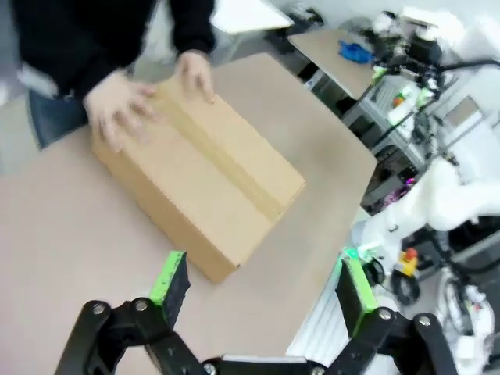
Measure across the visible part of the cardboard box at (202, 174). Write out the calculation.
Actual size ≈ 27.2 cm
Endpoints: (151, 123), (264, 236)
Apparent size = √((264 − 151)² + (236 − 123)²) = 160 px
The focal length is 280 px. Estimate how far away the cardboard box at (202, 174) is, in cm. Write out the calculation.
Depth = focal length × actual size ÷ apparent size = 280 × 27.2 ÷ 160 = 47.6 cm
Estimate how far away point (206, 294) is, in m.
0.461
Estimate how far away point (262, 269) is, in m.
0.535
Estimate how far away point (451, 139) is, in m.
1.531
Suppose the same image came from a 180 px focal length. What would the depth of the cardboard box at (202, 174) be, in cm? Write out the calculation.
Depth = focal length × actual size ÷ apparent size = 180 × 27.2 ÷ 160 = 30.6 cm
